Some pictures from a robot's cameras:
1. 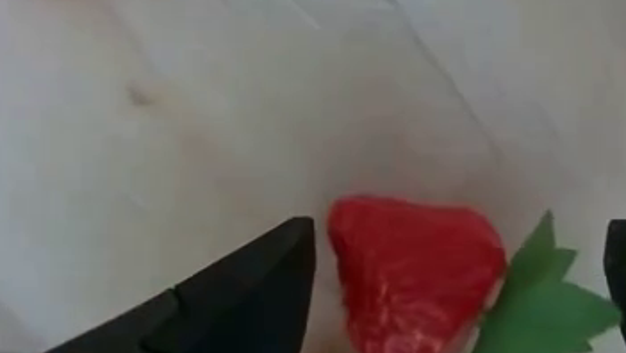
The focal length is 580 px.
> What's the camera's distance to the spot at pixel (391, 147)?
115 mm
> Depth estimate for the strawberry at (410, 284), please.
99 mm
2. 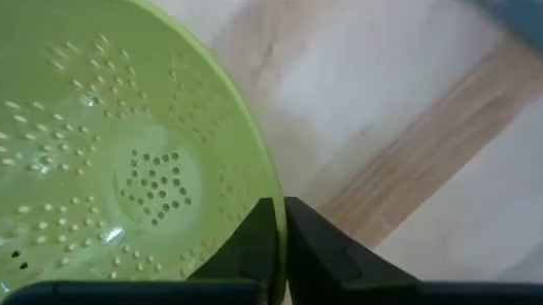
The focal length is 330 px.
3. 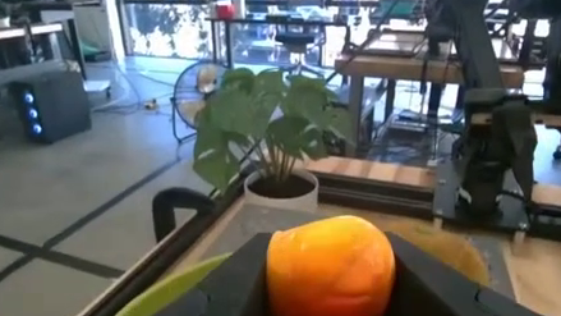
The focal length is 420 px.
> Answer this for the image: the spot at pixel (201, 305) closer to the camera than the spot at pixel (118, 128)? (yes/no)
yes
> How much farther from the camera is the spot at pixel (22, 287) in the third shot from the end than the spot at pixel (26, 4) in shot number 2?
28 mm
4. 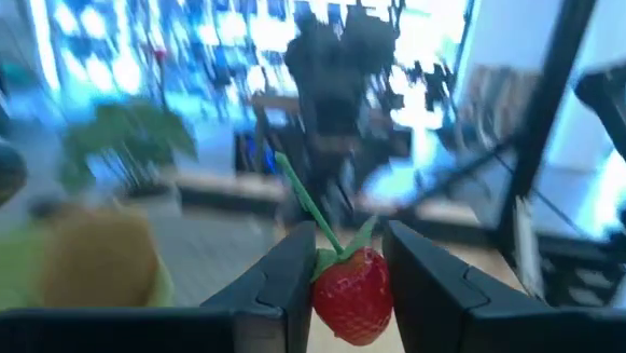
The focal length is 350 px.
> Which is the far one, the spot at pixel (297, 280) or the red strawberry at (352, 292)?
the red strawberry at (352, 292)
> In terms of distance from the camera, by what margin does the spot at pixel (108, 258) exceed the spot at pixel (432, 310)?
108 mm
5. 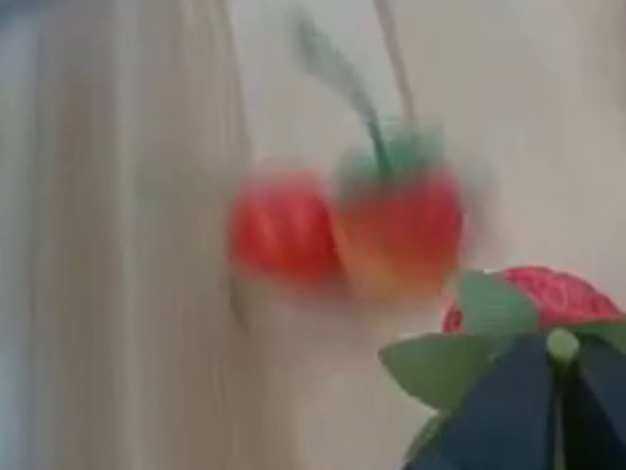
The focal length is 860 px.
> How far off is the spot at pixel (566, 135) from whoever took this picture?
168 mm
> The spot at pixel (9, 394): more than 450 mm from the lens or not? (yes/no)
no
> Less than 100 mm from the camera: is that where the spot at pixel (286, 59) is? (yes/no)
no
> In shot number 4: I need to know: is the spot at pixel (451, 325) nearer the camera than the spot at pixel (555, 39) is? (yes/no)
yes
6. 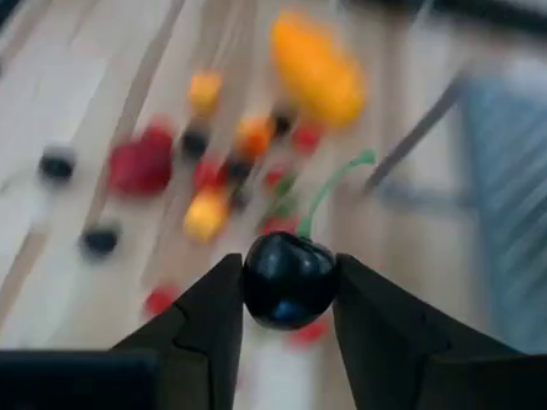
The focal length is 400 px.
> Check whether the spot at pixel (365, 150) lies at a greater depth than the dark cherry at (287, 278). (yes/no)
yes
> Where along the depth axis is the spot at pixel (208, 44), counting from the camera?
399 mm
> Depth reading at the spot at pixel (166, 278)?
286 mm
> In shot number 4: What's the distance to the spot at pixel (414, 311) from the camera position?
80 mm
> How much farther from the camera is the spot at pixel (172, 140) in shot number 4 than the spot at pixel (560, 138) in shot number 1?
397 mm
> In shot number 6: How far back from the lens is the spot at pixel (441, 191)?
386 mm
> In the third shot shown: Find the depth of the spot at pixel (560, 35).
332 mm
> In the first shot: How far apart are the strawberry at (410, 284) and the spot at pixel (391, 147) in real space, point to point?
29 mm
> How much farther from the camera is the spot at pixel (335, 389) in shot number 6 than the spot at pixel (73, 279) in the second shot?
141 mm
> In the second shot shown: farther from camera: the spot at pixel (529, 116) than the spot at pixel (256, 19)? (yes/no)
no
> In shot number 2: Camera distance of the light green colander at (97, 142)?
147 mm
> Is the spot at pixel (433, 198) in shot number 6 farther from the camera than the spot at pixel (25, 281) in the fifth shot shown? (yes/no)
yes
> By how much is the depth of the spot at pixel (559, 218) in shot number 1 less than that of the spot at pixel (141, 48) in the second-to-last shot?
163 mm
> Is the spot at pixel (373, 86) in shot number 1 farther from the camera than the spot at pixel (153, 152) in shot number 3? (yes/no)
no
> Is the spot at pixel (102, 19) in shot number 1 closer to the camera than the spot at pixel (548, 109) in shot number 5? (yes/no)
yes
